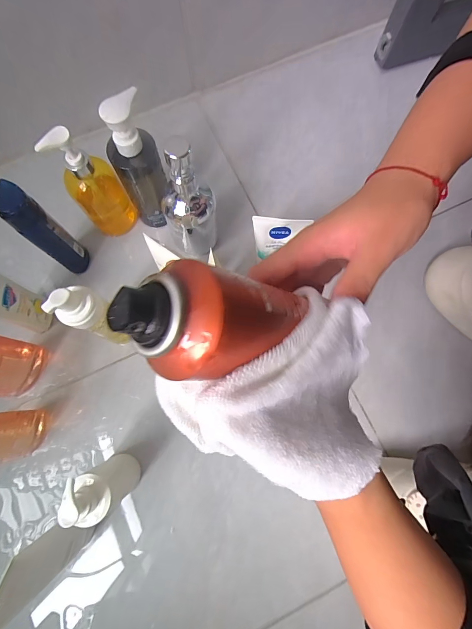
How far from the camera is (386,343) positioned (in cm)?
51.1

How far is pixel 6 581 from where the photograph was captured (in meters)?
0.281

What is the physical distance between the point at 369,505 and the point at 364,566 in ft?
0.104

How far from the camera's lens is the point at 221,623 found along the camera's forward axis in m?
0.416

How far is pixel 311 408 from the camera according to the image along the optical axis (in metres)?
0.160

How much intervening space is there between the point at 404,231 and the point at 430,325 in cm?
38.2

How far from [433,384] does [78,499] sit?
0.493 metres

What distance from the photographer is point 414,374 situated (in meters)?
0.498

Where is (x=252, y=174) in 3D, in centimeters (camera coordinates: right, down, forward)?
(2.8, -24.5, 56.4)

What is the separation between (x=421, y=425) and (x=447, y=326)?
0.158 m

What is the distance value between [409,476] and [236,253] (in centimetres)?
40.1

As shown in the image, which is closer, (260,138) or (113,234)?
(113,234)

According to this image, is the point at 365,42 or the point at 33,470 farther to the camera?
the point at 365,42

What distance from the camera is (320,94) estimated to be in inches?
23.41

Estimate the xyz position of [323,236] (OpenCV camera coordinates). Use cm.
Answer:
(5.5, -4.9, 20.4)

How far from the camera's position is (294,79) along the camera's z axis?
1.959ft

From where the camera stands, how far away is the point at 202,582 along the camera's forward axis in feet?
1.430

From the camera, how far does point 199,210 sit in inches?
16.78

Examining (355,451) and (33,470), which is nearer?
(355,451)

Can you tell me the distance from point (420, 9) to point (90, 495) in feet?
2.687

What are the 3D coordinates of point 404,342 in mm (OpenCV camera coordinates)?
(265, 44, 508)

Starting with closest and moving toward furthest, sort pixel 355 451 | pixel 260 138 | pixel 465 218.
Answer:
pixel 355 451 → pixel 465 218 → pixel 260 138

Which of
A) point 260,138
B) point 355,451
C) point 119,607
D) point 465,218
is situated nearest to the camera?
point 355,451
